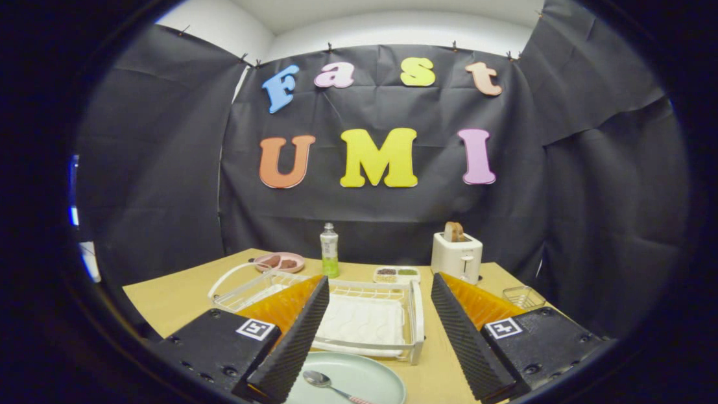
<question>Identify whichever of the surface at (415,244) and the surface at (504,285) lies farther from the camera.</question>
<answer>the surface at (415,244)</answer>
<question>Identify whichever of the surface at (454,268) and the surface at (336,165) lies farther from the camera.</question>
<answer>the surface at (336,165)</answer>
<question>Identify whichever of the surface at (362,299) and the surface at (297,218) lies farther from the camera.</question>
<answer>the surface at (297,218)</answer>
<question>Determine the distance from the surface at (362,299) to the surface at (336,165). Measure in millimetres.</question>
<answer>658 millimeters</answer>
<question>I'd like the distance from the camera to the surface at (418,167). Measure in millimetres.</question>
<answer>869 millimeters</answer>
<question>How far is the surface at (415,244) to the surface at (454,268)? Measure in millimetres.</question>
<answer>341 millimeters</answer>
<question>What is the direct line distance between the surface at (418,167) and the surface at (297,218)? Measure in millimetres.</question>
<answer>608 millimeters</answer>
